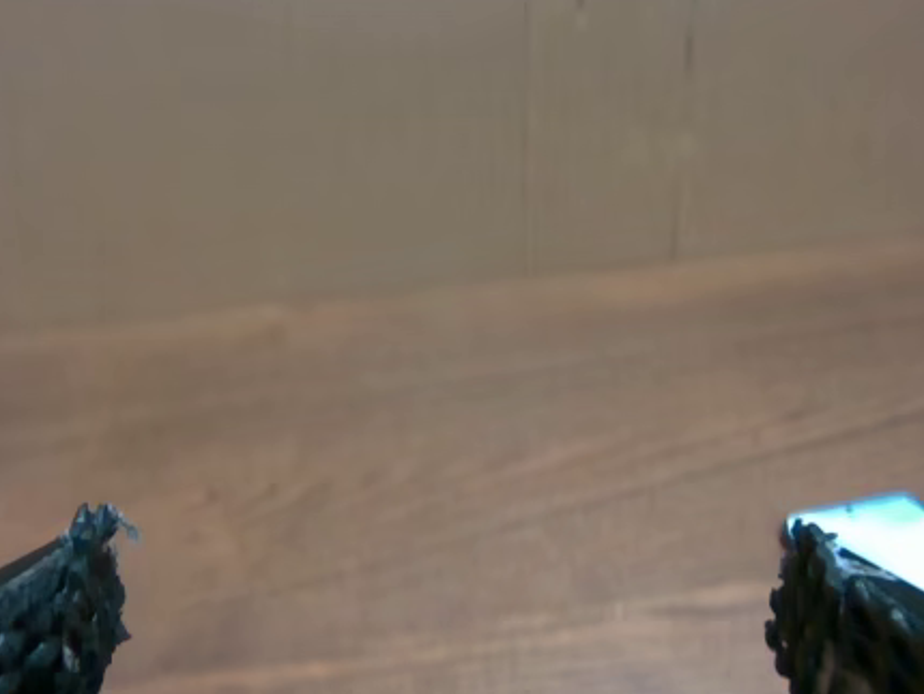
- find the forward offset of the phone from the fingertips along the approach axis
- 0.189 m
